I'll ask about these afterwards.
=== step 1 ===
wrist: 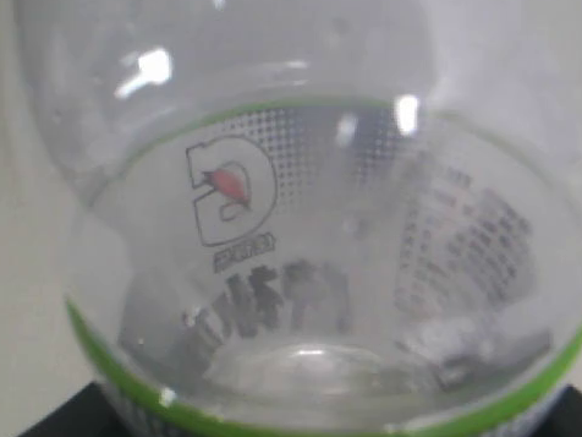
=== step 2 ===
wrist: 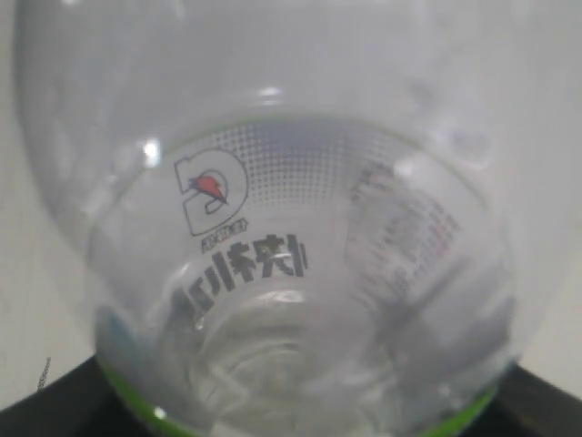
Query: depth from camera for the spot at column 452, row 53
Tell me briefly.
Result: The depth is 33.3 centimeters.
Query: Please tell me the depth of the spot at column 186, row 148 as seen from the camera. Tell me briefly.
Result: It's 27.6 centimeters away.
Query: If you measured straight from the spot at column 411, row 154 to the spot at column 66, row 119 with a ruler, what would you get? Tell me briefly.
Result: It comes to 21.8 centimeters.
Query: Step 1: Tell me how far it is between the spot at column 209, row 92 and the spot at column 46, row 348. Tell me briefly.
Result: Estimated: 13.8 centimeters.
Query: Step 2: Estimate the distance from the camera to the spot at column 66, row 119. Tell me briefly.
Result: Roughly 28.5 centimeters from the viewpoint.
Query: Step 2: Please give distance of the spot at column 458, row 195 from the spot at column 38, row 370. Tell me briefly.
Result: Just about 23.5 centimeters.
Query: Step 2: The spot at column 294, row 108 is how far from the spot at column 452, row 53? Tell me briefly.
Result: ~13.2 centimeters
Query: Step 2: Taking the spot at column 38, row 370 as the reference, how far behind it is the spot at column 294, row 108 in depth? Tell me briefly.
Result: By about 9.4 centimeters.
